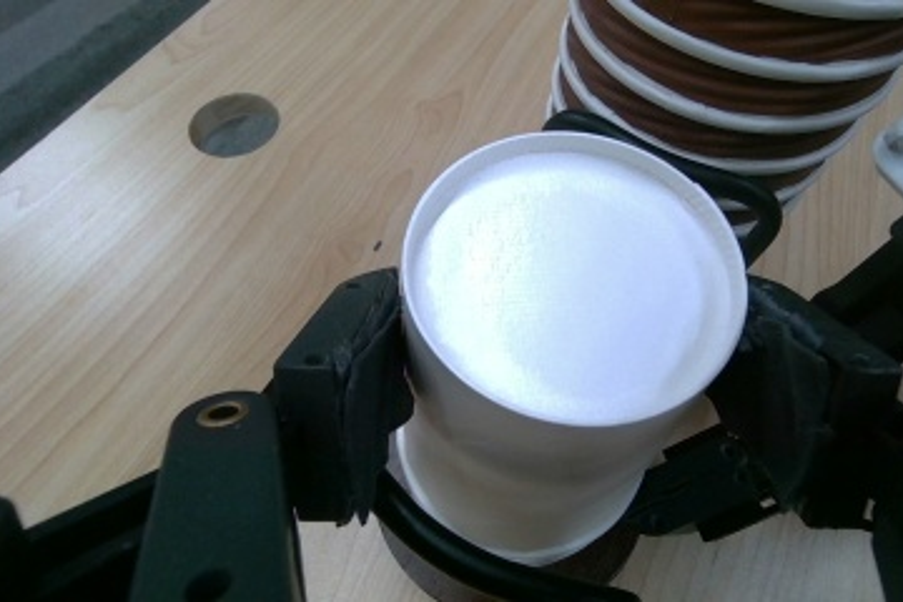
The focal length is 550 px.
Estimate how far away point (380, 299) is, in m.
0.092
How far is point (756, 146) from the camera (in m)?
0.133
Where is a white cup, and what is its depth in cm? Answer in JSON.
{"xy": [573, 269], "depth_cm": 8.9}
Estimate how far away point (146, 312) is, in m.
0.248
